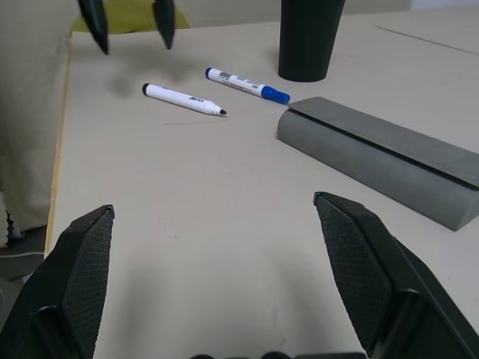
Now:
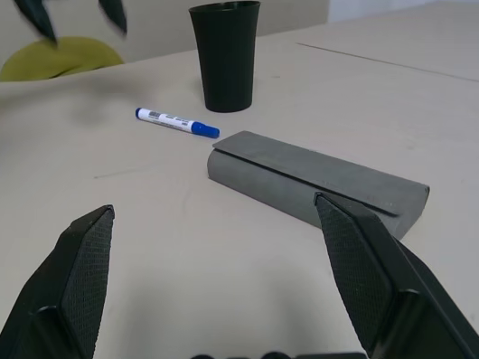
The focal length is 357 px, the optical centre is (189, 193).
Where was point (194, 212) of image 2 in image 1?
[261, 166]
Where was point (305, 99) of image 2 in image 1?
[381, 80]
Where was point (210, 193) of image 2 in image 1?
[277, 152]
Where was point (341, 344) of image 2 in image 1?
hidden
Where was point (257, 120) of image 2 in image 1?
[329, 93]
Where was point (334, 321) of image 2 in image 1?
hidden
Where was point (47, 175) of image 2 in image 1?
[121, 116]
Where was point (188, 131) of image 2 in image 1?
[258, 95]
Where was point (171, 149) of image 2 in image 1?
[240, 109]
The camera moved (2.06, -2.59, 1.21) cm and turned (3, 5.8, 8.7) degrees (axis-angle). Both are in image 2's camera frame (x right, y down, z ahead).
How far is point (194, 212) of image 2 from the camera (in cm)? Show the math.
Same point in image 1: (261, 166)
Lens distortion: small
Without the rotation = (261, 166) rotated by (-3, -5.8, -8.7) degrees = (221, 177)
Disparity in y = 177 - 212 = -35 px
Pixels from centre = 177 - 193 = -16 px
Depth = (focal length * move down - pixels from centre * move ahead) / disparity = (357 * (-2.59) - (-16) * 1.21) / (-35) = (-924.63 - (-19.36)) / (-35) = -905.27 / (-35) = 25.9 cm
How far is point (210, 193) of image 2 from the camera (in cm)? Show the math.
Same point in image 1: (277, 152)
Lens distortion: small
Without the rotation = (277, 152) rotated by (-3, -5.8, -8.7) degrees = (234, 162)
Disparity in y = 162 - 193 = -31 px
Pixels from centre = 162 - 193 = -31 px
Depth = (focal length * move down - pixels from centre * move ahead) / disparity = (357 * (-2.59) - (-31) * 1.21) / (-31) = (-924.63 - (-37.51)) / (-31) = -887.12 / (-31) = 28.6 cm
